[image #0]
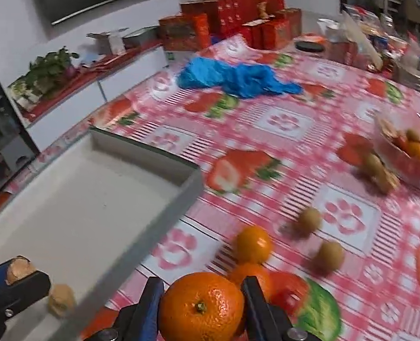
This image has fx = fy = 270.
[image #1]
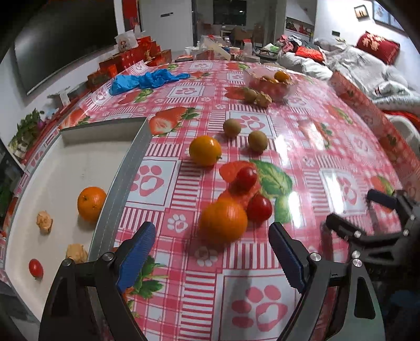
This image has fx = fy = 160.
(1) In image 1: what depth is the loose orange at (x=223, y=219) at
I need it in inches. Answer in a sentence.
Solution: From where the picture was taken, the loose orange at (x=223, y=219) is about 4.6 inches away.
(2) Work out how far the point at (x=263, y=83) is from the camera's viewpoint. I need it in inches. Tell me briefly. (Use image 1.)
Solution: The depth of the point at (x=263, y=83) is 10.3 inches.
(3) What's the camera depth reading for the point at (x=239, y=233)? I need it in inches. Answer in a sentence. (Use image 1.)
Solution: The camera sees the point at (x=239, y=233) at a depth of 4.8 inches.
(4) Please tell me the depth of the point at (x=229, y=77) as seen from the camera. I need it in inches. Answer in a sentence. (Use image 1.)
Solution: By my estimate, the point at (x=229, y=77) is 15.0 inches from the camera.
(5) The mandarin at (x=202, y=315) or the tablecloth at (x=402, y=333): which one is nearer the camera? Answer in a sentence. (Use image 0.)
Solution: Of the two, the mandarin at (x=202, y=315) and the tablecloth at (x=402, y=333), the one nearest the camera is the mandarin.
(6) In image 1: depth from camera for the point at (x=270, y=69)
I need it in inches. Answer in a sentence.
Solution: Seen from the camera, the point at (x=270, y=69) lies at a depth of 18.2 inches.
